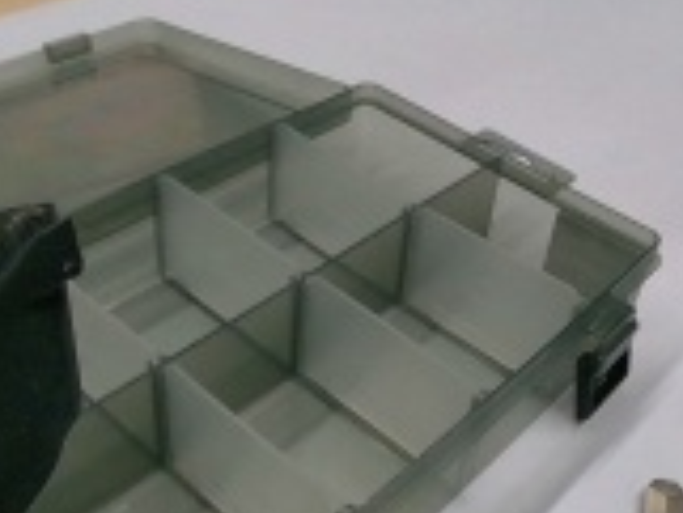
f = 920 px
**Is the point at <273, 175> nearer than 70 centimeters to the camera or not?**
yes

